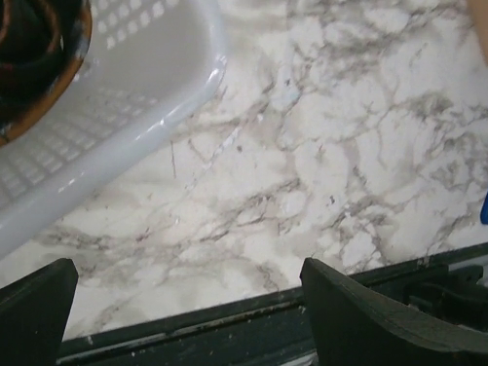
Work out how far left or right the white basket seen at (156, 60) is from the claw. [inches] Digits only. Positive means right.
-1
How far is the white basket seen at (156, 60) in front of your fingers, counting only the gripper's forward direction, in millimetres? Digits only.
137
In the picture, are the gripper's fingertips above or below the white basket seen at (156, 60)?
below
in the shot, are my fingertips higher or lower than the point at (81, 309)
higher
